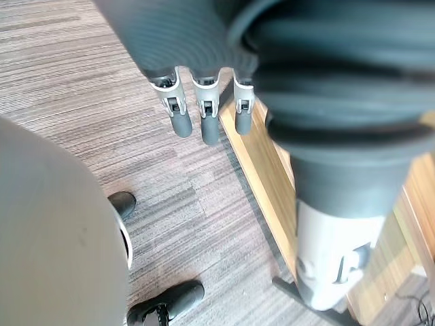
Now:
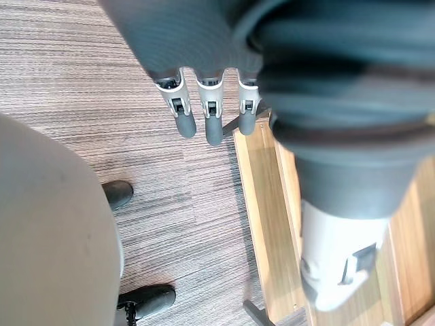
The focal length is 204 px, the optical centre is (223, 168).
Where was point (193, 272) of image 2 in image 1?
[215, 263]
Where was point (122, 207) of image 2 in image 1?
[129, 217]
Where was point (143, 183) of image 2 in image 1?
[143, 189]
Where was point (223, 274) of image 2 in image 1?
[246, 258]
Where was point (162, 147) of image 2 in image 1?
[152, 150]
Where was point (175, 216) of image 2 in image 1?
[183, 214]
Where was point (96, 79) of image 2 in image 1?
[69, 97]
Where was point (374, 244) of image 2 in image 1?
on the gripper
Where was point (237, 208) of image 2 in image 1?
[243, 191]
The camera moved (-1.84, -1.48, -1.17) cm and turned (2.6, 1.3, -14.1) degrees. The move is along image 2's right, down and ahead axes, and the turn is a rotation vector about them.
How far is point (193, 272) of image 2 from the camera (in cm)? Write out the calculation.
In image 1: (215, 263)
Lens distortion: small
With the camera's turn undone = (215, 263) rotated by (-2.6, -1.3, 14.1) degrees = (186, 269)
Parallax in x = 186 - 193 = -7 px, too small to triangulate
Depth by eye ≈ 57.5 cm
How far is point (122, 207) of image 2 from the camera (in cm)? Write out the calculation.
In image 1: (129, 217)
Lens distortion: small
With the camera's turn undone = (129, 217) rotated by (-2.6, -1.3, 14.1) degrees = (112, 202)
Parallax in x = 112 - 122 = -10 px
Pixels from centre = 112 - 223 = -111 px
Depth = (focal length × move right - pixels from centre × move ahead) / parallax = (204 × (-1.84) - (-111) × (-1.17)) / (-10) = (-375.36 - 129.87) / (-10) = -505.23 / (-10) = 50.5 cm
